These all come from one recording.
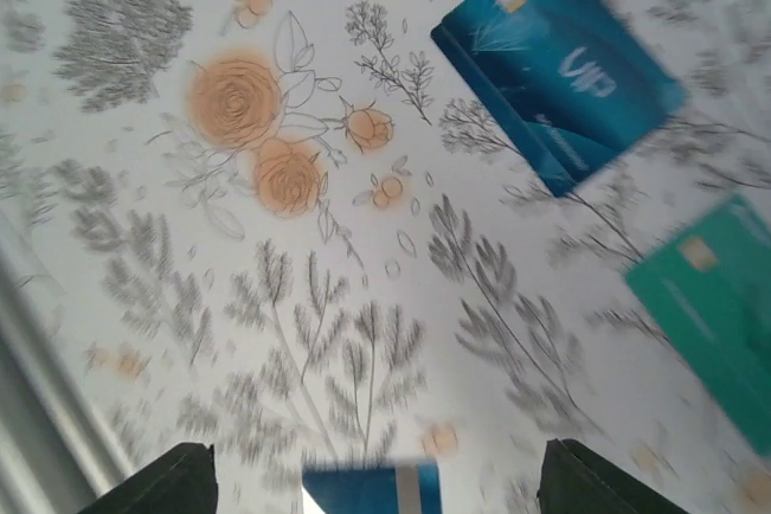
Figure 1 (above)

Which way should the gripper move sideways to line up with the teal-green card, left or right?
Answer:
right
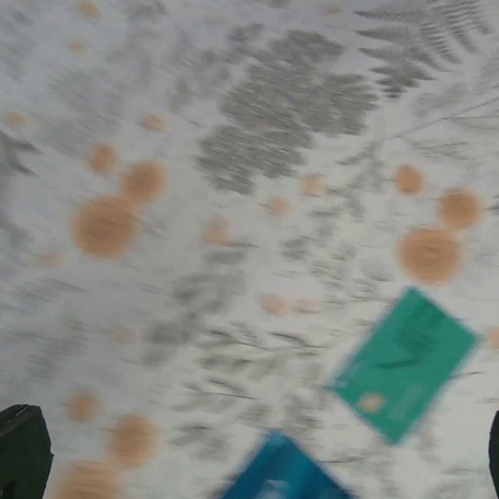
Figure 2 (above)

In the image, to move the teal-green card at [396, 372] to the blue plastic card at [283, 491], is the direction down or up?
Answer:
down
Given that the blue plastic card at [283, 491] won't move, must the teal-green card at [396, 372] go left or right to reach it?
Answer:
left
